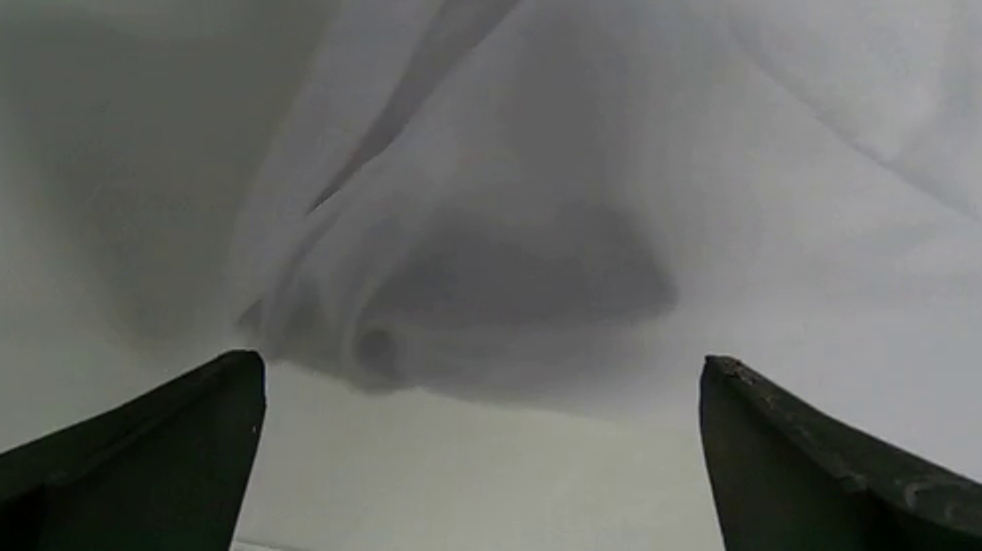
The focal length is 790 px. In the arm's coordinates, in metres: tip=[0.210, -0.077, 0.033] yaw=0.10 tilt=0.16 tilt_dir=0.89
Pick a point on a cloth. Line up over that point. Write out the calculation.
Cloth: at (803, 114)
Spot straight below the gripper: (466, 264)
Error right in the picture ≈ 0.065 m
Error up in the picture ≈ 0.036 m
Picture right, in the arm's axes = (cos(yaw), sin(yaw)) = (cos(0.10), sin(0.10)) = (0.995, 0.100)
Picture up, in the arm's axes = (-sin(yaw), cos(yaw)) = (-0.100, 0.995)
Move = error right × picture right + error up × picture up = 0.065 × (0.995, 0.100) + 0.036 × (-0.100, 0.995) = (0.061, 0.042) m
Goal = tip + move = (0.210, -0.077) + (0.061, 0.042) = (0.271, -0.035) m
Length of the move = √(0.061² + 0.042²) = 0.074 m
Lined up before moving (within 0.02 m)? 0.074 ≥ 0.02, so no
